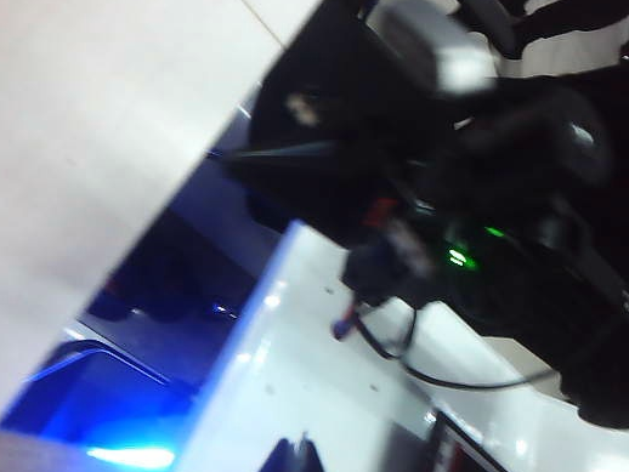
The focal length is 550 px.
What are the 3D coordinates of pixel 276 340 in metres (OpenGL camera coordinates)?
(-0.032, -0.087, -0.462)

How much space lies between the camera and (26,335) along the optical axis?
0.343 m

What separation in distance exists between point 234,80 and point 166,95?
0.070 m

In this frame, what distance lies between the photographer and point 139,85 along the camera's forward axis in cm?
41.8

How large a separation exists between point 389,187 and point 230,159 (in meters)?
0.086

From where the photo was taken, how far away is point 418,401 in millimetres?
570

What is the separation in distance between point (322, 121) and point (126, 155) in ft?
0.530

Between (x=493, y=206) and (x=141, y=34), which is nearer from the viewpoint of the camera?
(x=493, y=206)

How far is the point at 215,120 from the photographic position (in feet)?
1.505

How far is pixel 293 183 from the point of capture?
11.64 inches

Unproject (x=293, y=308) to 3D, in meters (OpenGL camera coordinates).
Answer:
(-0.018, -0.063, -0.481)

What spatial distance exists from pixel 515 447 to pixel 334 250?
1.205 feet

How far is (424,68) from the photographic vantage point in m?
0.280

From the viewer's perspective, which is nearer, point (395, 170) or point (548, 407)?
point (395, 170)

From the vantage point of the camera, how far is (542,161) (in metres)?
0.295

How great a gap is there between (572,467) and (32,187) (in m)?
0.687

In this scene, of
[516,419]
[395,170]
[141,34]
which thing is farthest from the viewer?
[516,419]

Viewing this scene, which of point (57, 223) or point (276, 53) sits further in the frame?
point (276, 53)

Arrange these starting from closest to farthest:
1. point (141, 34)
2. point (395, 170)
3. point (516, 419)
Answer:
1. point (395, 170)
2. point (141, 34)
3. point (516, 419)

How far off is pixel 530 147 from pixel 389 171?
0.266 ft

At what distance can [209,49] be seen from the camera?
466 millimetres

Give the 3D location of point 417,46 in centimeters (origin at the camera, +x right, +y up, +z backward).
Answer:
(5.1, 9.5, -27.2)

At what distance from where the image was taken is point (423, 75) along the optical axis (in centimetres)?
28.3
